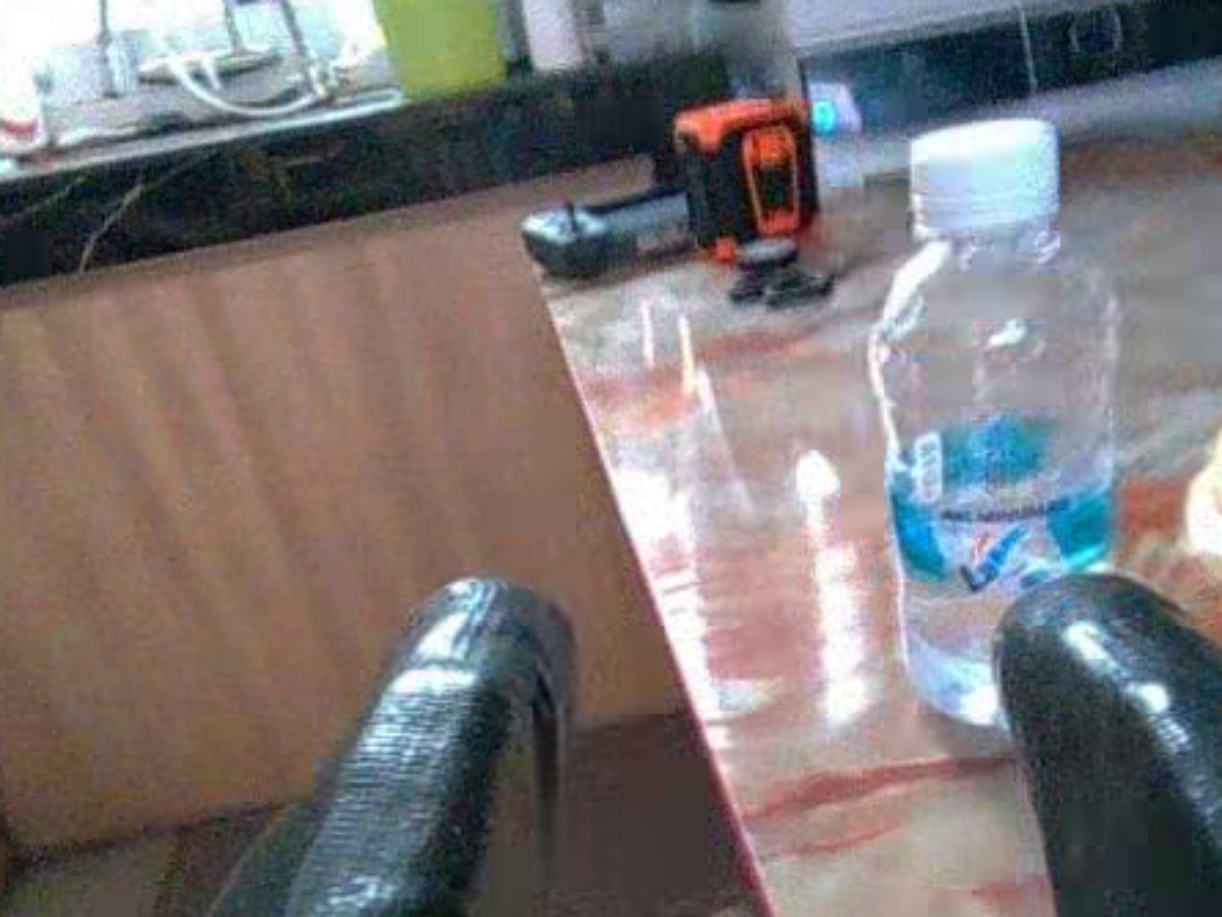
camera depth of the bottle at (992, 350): 9.6 inches
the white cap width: 1.2 inches
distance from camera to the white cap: 9.1 inches
